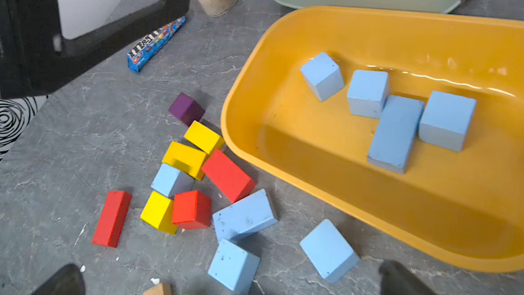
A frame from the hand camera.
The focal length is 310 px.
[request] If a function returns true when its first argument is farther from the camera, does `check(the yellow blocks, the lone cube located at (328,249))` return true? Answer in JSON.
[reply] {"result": "yes"}
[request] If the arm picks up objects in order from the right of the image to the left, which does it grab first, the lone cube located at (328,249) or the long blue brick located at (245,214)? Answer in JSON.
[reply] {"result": "the lone cube"}
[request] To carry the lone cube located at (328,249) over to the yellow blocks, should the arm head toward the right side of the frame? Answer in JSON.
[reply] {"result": "no"}
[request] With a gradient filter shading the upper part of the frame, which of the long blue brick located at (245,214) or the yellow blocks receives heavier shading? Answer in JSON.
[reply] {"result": "the yellow blocks"}
